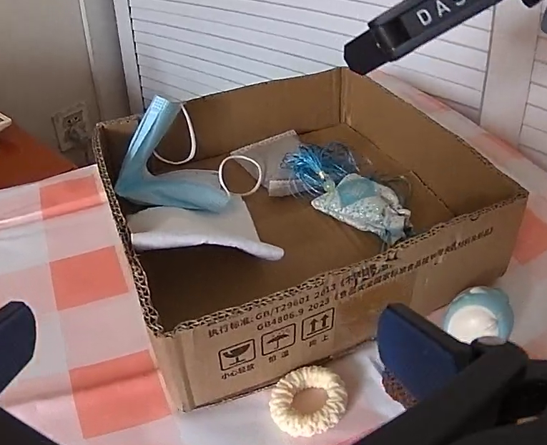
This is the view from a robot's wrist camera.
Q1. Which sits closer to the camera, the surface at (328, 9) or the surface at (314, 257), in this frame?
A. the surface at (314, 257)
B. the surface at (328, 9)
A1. A.

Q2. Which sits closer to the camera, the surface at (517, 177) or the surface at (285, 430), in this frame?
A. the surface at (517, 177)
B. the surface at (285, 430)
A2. B.

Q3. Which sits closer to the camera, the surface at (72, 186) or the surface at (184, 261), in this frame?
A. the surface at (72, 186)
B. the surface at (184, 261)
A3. B.

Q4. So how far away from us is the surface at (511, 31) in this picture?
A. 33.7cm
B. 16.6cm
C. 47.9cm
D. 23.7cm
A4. C.

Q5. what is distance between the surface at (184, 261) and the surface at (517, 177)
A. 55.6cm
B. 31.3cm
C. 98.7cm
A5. B.

